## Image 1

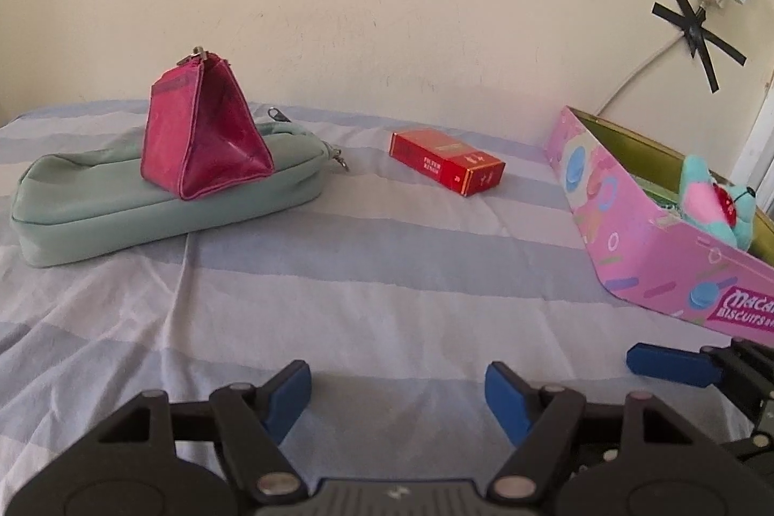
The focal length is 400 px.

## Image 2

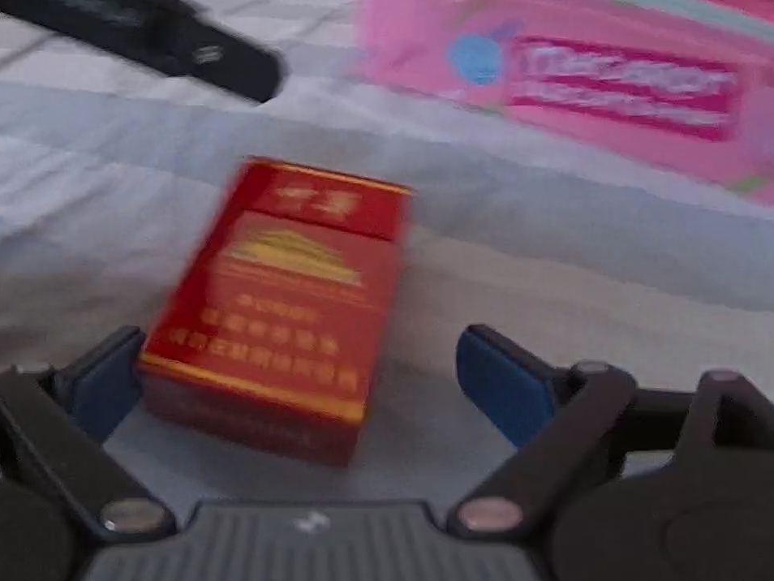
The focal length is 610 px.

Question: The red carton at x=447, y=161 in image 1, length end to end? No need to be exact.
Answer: Approximately 10 centimetres.

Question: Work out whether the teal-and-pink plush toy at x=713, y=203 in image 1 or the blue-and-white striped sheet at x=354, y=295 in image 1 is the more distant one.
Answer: The teal-and-pink plush toy is further.

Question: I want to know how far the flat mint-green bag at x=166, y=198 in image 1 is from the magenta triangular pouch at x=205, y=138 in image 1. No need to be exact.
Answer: Close to 5 centimetres.

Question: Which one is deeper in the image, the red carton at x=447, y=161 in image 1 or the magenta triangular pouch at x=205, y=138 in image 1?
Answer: The red carton.

